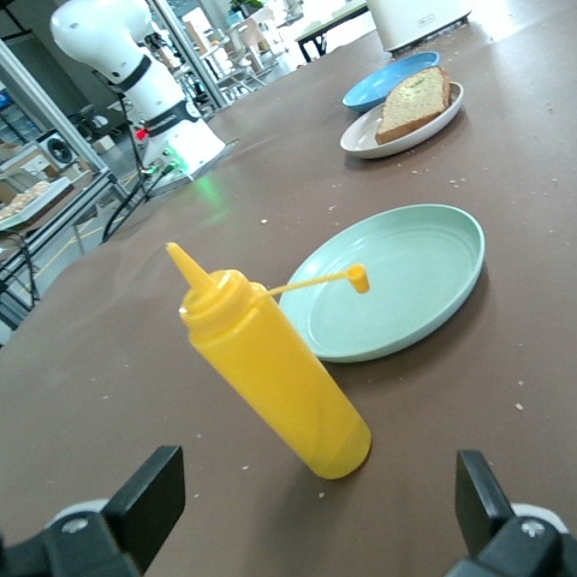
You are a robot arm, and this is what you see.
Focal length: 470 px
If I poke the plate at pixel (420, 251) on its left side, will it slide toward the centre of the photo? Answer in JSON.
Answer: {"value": "no"}
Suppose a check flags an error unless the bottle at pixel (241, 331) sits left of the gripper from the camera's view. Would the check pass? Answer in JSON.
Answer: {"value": "yes"}
